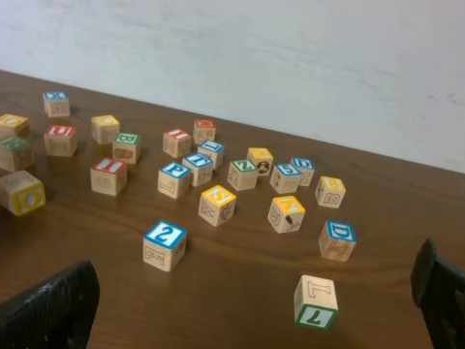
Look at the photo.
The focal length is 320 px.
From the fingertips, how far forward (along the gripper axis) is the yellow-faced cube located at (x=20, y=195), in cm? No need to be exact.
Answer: 19 centimetres
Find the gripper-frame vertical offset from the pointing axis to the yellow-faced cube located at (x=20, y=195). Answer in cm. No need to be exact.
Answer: 7 centimetres down
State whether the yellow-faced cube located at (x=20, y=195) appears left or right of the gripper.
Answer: left
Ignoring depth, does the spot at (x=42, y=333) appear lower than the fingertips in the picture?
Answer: yes
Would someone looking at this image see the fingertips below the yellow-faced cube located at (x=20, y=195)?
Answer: yes
